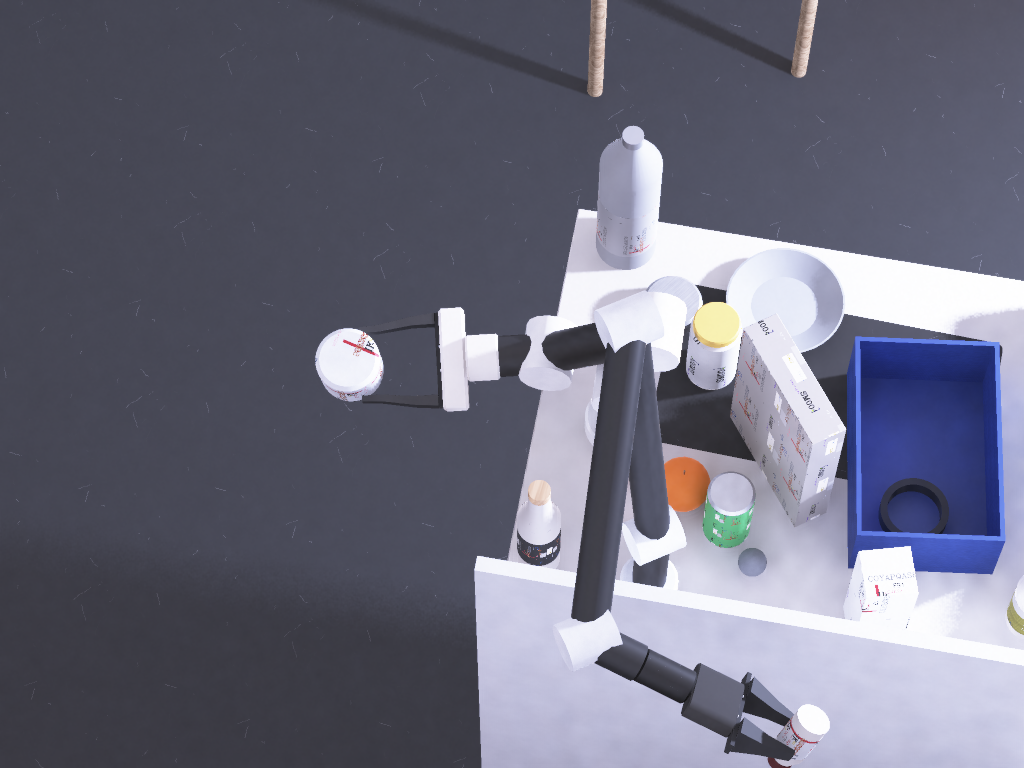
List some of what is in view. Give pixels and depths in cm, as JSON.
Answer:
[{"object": "box", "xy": [882, 588], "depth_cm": 381.3}]

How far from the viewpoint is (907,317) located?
4.214 meters

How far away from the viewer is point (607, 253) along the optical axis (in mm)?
4224

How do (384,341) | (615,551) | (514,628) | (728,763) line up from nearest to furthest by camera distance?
1. (615,551)
2. (514,628)
3. (728,763)
4. (384,341)

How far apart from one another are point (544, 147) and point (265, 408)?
2.364 feet

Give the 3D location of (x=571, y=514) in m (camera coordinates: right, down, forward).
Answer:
(0.083, 0.183, 4.081)

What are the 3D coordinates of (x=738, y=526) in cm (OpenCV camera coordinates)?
(31.0, 19.5, 398.9)

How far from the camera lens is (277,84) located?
5395 millimetres

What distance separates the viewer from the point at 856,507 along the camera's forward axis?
395.6 centimetres

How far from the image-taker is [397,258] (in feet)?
17.179

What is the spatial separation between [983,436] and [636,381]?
80.9 centimetres

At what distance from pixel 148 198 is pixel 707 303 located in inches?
61.44

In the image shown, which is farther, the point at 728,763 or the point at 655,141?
the point at 655,141

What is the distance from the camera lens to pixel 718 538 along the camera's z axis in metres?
4.030

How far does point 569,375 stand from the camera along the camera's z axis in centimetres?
404.6

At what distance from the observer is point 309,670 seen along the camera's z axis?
4897 mm

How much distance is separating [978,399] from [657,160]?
0.580 m

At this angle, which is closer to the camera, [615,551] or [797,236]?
[615,551]
